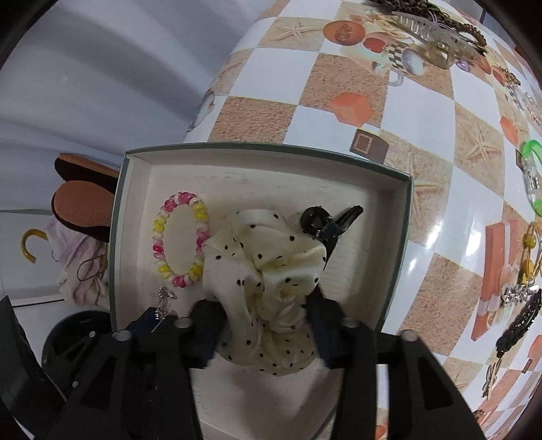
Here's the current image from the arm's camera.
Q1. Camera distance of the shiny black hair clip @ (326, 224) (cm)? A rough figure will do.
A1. 11

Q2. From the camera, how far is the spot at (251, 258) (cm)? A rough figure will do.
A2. 10

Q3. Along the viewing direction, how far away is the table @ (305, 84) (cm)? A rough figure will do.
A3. 13

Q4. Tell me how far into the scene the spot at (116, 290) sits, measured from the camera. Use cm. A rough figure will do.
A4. 16

